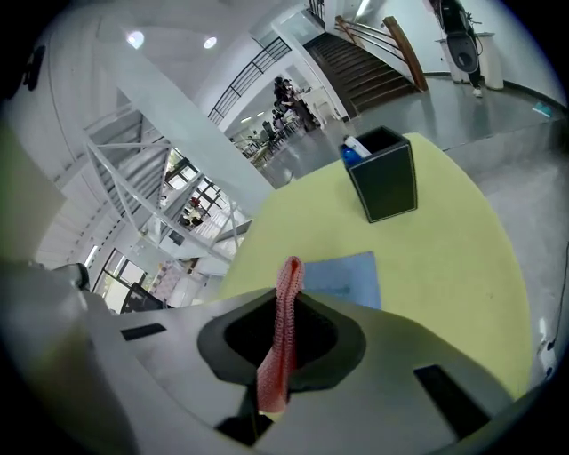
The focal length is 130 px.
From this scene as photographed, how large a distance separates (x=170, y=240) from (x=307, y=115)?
18.177ft

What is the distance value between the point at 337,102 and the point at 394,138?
243.1 centimetres

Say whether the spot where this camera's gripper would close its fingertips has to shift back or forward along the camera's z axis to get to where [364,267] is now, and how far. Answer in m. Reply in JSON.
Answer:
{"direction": "forward", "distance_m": 0.055}

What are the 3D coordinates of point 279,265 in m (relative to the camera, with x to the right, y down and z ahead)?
(-0.014, 0.087, 0.284)

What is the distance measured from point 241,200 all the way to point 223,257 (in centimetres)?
45.3

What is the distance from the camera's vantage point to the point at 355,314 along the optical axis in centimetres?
6.4

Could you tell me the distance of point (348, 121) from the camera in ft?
5.648

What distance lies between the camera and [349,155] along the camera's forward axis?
14.1cm

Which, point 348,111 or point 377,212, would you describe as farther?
point 348,111

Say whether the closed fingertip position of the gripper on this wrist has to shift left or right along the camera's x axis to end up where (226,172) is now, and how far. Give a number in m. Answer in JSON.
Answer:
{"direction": "left", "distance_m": 0.414}

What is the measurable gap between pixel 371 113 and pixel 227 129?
235.34 inches

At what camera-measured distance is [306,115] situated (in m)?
2.473

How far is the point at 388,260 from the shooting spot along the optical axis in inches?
6.10

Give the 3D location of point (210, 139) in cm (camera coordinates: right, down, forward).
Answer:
(-52.6, -59.4, 77.3)

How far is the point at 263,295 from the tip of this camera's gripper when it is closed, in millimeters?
20

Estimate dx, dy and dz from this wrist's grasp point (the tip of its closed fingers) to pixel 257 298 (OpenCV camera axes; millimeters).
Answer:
(-13, -3, -23)

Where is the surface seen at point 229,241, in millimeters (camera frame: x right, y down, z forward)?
(-803, 236, 1833)

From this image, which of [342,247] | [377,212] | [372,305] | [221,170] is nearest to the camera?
[372,305]

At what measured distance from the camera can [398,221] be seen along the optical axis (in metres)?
0.174

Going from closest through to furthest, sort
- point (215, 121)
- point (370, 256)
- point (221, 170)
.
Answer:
point (370, 256) < point (221, 170) < point (215, 121)

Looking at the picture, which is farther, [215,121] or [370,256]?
[215,121]

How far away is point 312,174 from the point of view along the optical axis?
0.444 metres

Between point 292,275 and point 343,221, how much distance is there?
18.5cm

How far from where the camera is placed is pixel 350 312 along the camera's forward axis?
6.6cm

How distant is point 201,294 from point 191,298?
1.343 ft

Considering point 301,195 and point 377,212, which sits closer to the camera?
point 377,212

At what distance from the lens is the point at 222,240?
2074 millimetres
